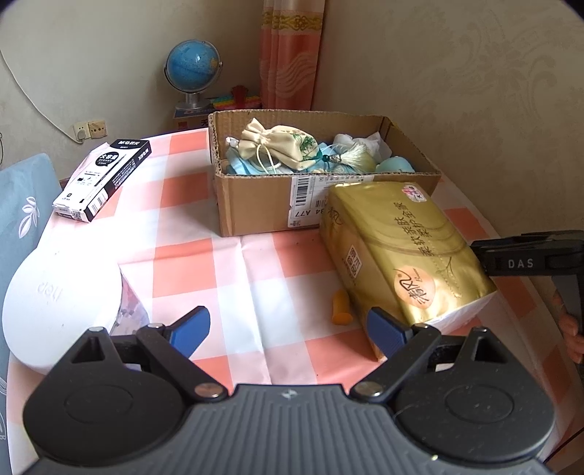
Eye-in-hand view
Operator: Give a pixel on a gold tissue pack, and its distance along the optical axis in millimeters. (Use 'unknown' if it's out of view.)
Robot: [397, 249], 173 mm
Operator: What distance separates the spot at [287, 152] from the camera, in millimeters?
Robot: 240
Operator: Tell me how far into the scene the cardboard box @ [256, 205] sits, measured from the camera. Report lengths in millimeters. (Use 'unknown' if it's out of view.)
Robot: 221
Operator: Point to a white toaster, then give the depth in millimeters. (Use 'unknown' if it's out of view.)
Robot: unknown
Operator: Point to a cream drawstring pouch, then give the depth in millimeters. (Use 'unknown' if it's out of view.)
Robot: [280, 145], 240 mm
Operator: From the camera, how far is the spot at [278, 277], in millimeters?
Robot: 224
